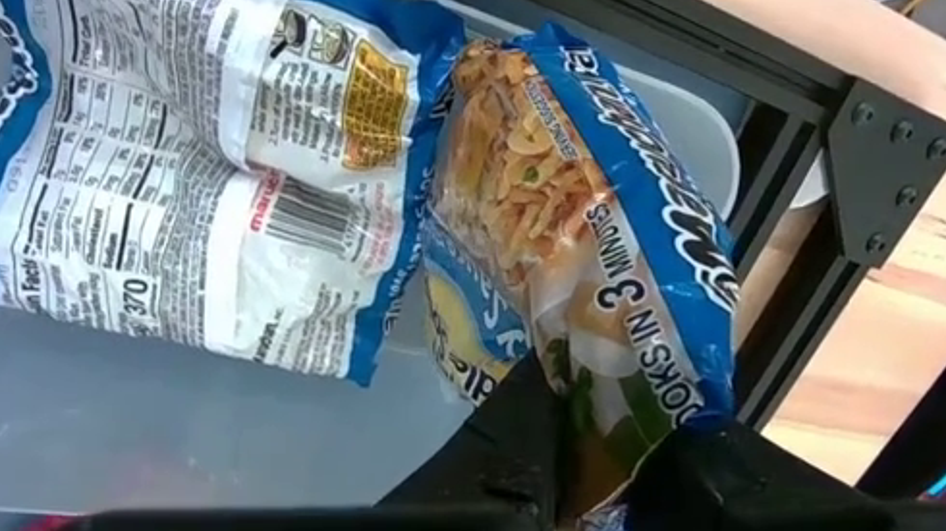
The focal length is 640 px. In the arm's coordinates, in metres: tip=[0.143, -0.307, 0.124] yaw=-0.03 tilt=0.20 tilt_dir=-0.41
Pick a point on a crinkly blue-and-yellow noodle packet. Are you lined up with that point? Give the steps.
Crinkly blue-and-yellow noodle packet: pixel (580, 257)
Going straight down, the gripper lands at: (503, 175)
Gap right in the picture ≈ -0.005 m, after correcting for the viewing angle (in raw pixels, the point is right of the landing spot)
Gap up in the picture ≈ 0.024 m, after correcting for the viewing angle (in raw pixels, the point is below the landing spot)
Picture right, in the arm's axes = (cos(yaw), sin(yaw)) = (cos(-0.03), sin(-0.03)) = (1.000, -0.030)
Picture up, in the arm's axes = (-sin(yaw), cos(yaw)) = (0.030, 1.000)
Move = gap right * picture right + gap up * picture up = -0.005 * (1.000, -0.030) + 0.024 * (0.030, 1.000) = (-0.004, 0.024) m
Target = tip + move = (0.143, -0.307) + (-0.004, 0.024) = (0.139, -0.283) m
Distance to move = sqrt((-0.004)^2 + 0.024^2) = 0.024 m
Lined up (within 0.02 m)? 0.024 >= 0.02, so no
